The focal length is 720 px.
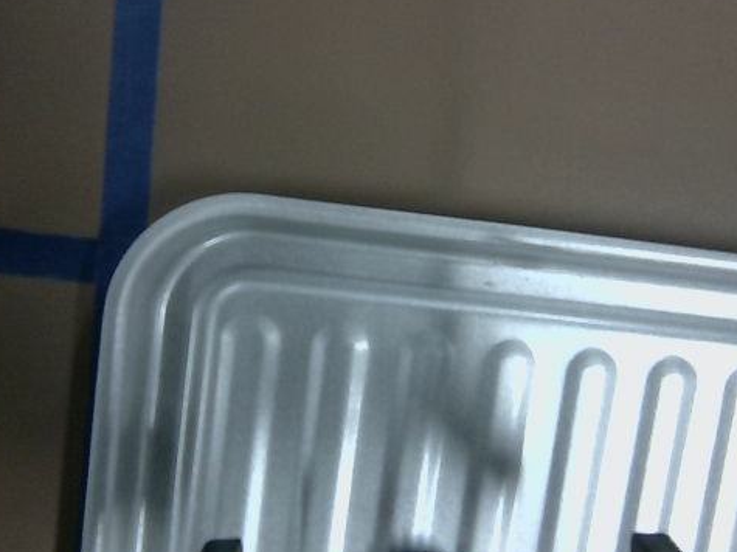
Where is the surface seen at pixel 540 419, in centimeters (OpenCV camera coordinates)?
(4.1, 3.5, 17.2)

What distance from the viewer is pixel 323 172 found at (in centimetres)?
16.4

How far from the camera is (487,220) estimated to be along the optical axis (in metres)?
0.169

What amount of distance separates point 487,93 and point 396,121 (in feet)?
0.072

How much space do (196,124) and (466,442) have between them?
0.315 ft

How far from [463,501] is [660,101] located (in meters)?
0.106

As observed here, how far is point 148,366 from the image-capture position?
15.9 cm

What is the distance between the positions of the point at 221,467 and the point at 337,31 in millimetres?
102

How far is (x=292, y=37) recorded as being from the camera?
0.529 feet

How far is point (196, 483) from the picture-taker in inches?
6.51

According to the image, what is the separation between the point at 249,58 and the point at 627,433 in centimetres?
12.5

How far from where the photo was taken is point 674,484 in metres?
0.177

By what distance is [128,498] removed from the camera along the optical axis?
0.161 meters

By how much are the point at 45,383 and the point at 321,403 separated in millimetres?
62

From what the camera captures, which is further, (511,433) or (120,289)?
(511,433)

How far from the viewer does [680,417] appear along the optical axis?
176mm

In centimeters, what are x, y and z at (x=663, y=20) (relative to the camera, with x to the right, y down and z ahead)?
(6.9, -5.9, 16.9)

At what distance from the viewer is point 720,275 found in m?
0.170

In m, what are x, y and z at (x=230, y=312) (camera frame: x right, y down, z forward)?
(-0.031, 0.008, 0.163)

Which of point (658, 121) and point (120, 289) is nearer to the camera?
point (120, 289)
